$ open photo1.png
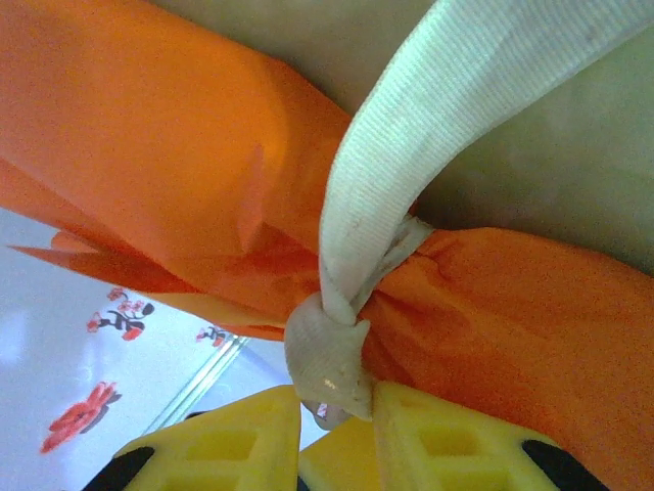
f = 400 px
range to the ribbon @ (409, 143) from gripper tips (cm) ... 6.0
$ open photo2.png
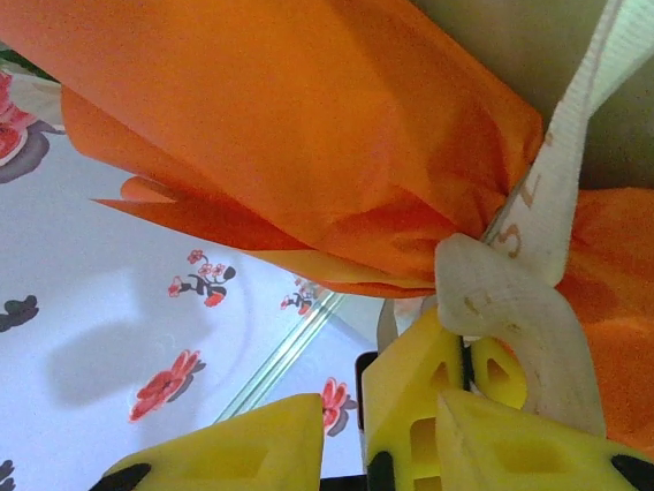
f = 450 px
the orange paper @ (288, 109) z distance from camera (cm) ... 10.4
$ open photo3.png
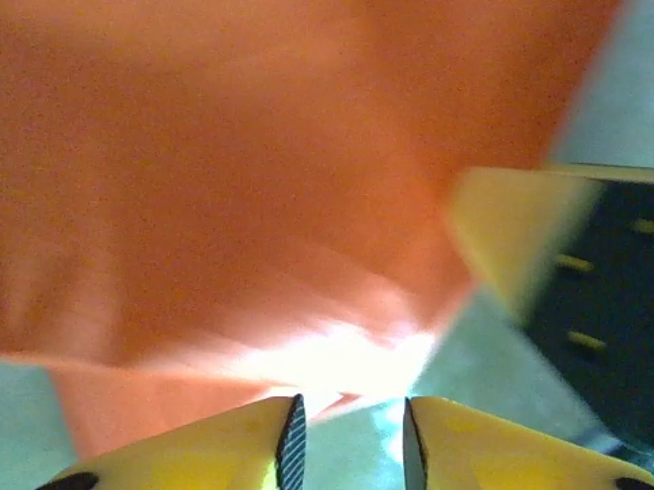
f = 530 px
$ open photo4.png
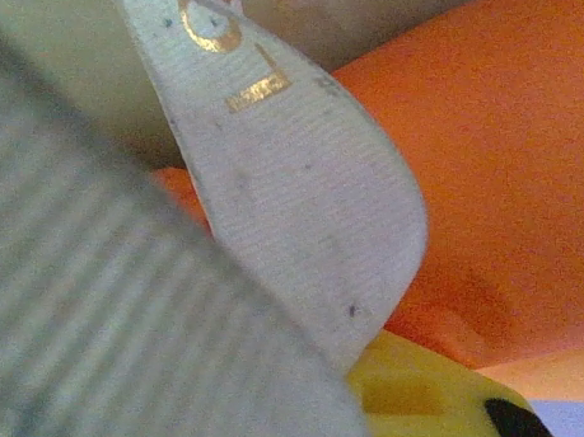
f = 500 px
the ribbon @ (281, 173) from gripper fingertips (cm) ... 3.9
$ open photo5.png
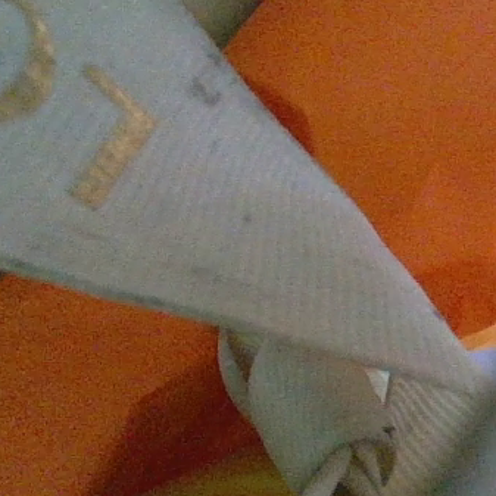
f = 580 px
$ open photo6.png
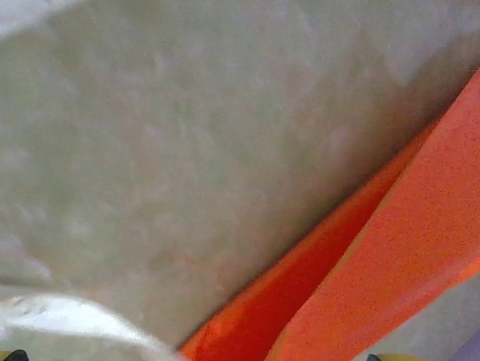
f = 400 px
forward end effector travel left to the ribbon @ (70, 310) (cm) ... 11.5
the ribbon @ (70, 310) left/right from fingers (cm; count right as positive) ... -7.7
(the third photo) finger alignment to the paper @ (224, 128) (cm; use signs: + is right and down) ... -3.2, -3.0
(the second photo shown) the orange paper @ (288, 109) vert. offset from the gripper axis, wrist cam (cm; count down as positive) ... -5.5
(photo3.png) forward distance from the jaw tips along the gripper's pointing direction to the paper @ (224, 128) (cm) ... 5.3
